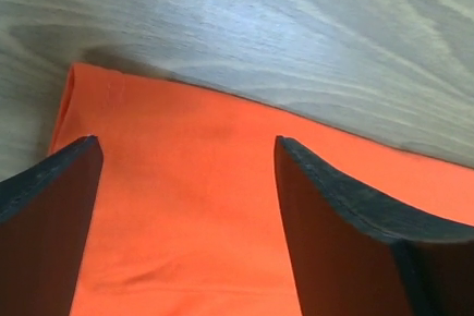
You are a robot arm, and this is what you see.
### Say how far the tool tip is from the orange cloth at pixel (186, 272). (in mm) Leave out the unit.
96

